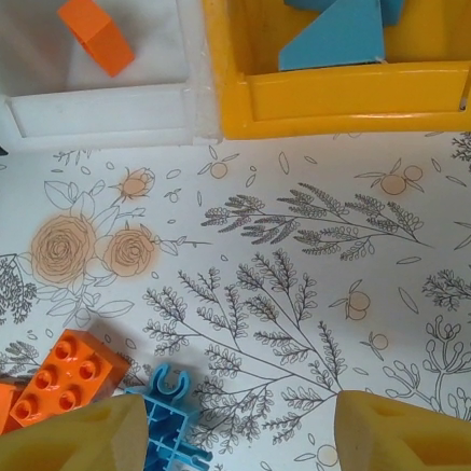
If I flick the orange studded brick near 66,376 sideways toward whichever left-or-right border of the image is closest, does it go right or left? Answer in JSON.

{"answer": "left"}

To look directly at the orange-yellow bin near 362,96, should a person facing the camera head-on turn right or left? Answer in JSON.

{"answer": "left"}

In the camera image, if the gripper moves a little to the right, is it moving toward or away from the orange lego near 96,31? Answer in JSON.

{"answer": "away from"}

